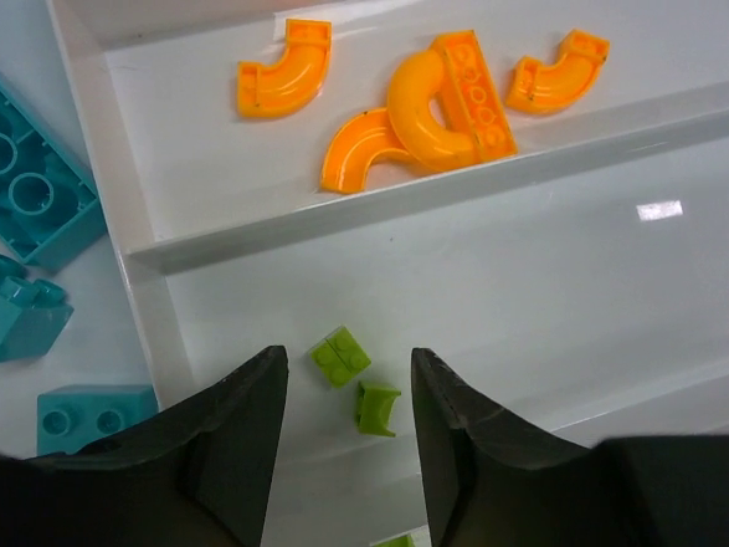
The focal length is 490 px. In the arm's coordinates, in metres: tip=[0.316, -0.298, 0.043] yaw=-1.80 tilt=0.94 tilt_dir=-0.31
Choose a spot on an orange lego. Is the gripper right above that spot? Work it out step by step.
Orange lego: pixel (270, 92)
Where the gripper would land: (351, 355)
Gap right in the image ≈ -0.027 m
Gap up in the image ≈ 0.091 m
Image right, in the arm's axes = (cos(yaw), sin(yaw)) = (cos(-1.80), sin(-1.80)) = (-0.227, -0.974)
Image up, in the arm's axes = (-sin(yaw), cos(yaw)) = (0.974, -0.227)
Move = gap right × image right + gap up × image up = -0.027 × (-0.227, -0.974) + 0.091 × (0.974, -0.227) = (0.095, 0.006) m
New position = tip + move = (0.316, -0.298) + (0.095, 0.006) = (0.411, -0.292) m
Distance to move = √(0.095² + 0.006²) = 0.095 m
Lined up (within 0.02 m)? 0.095 ≥ 0.02, so no
